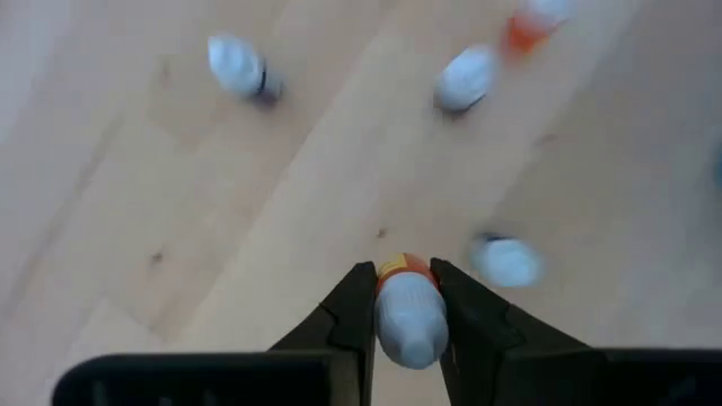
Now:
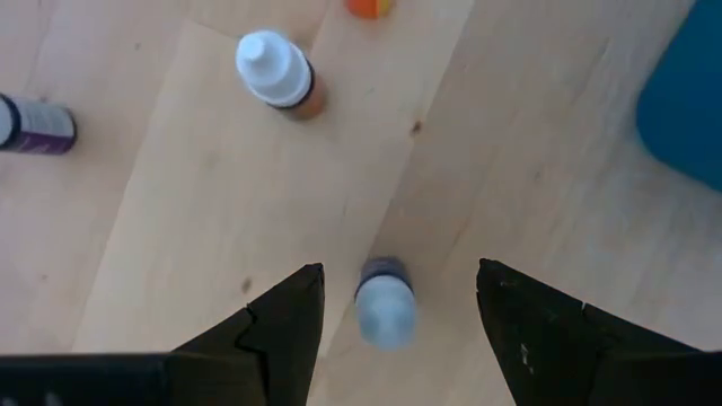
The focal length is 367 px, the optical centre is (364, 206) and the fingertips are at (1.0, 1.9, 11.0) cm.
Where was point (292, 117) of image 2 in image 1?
[446, 112]
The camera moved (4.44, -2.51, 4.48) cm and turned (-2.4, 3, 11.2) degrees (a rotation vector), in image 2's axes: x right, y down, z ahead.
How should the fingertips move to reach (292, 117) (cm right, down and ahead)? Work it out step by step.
In image 1: (446, 112)
Lens distortion: small
Corrected for the turn = (446, 112) rotated by (2.4, -3, -11.2) degrees = (406, 84)
Disparity in x = 406 − 292 = 114 px
Pixels from centre = 406 − 364 = 42 px
Depth = (focal length × move right − pixels from centre × move ahead) ÷ disparity = (367 × 4.44 − 42 × 4.48) ÷ 114 = (1629.48 − 188.16) ÷ 114 = 1441.32 ÷ 114 = 12.6 cm
Right of the camera = (x − centre x) × depth ÷ focal length = (292 − 364) × 12.6 ÷ 367 = -2.5 cm
Down from the camera = (y − centre y) × depth ÷ focal length = (117 − 206) × 12.6 ÷ 367 = -3.1 cm
From the fingertips = (right, down, depth) − fingertips = (-2.5, -3.1, 12.6) − (1.0, 1.9, 11.0) = (-3.5, -5.0, 1.6) cm
Is that point where the fingertips would close? no
